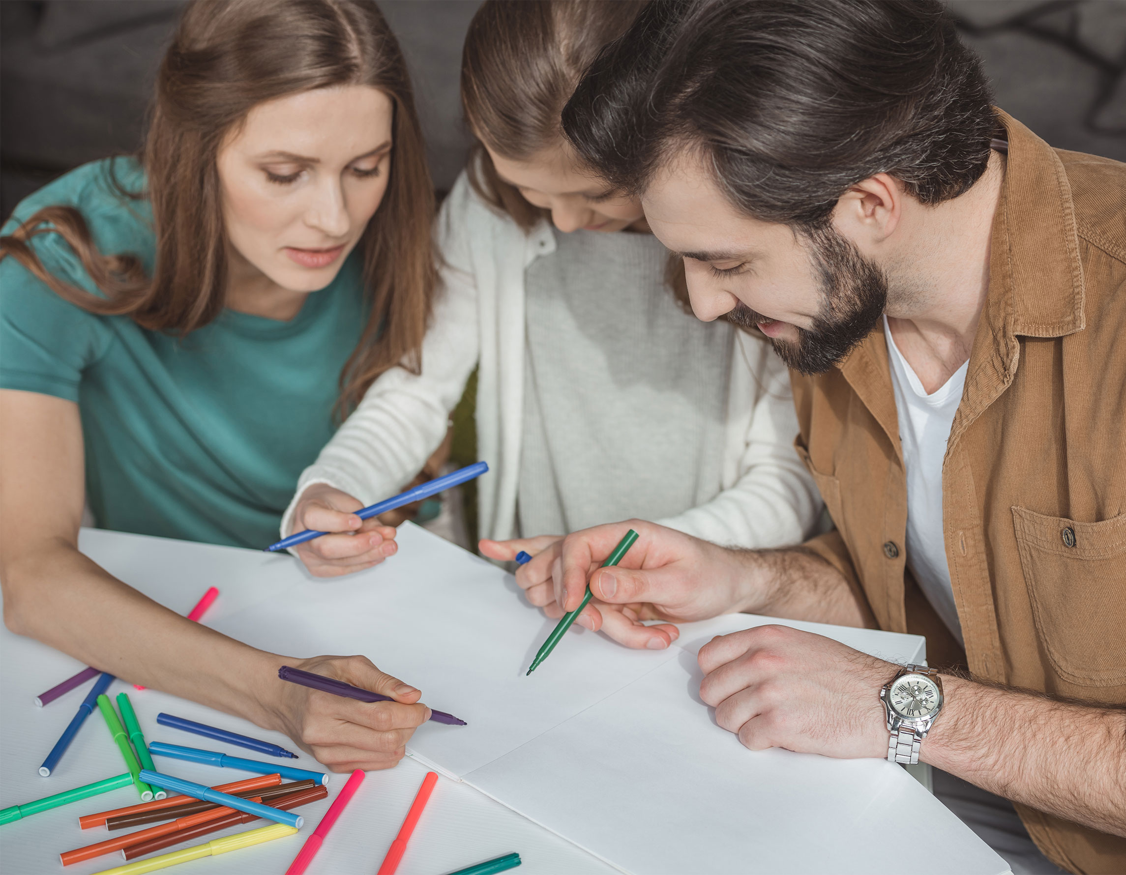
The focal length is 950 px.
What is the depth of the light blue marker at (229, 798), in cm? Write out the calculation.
Edge pixels: (140, 774), (303, 822)
Physical span across the view ≈ 14.7 cm
Apparent span = √((303 − 140)² + (822 − 774)²) = 170 px
Distance from the camera = focal length × physical span ÷ apparent span = 950 × 14.7 ÷ 170 = 82.1 cm
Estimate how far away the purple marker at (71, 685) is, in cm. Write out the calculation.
Edge pixels: (36, 704), (96, 669)
Physical span across the view ≈ 7.4 cm
Apparent span = √((96 − 36)² + (704 − 669)²) = 69 px
Distance from the camera = focal length × physical span ÷ apparent span = 950 × 7.4 ÷ 69 = 101.9 cm
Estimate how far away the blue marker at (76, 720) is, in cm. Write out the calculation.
Edge pixels: (109, 674), (42, 775)
Physical span across the view ≈ 12.1 cm
Apparent span = √((109 − 42)² + (775 − 674)²) = 121 px
Distance from the camera = focal length × physical span ÷ apparent span = 950 × 12.1 ÷ 121 = 95.0 cm
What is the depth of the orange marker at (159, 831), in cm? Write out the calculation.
Edge pixels: (62, 860), (232, 809)
Physical span across the view ≈ 14.8 cm
Apparent span = √((232 − 62)² + (860 − 809)²) = 177 px
Distance from the camera = focal length × physical span ÷ apparent span = 950 × 14.8 ÷ 177 = 79.4 cm
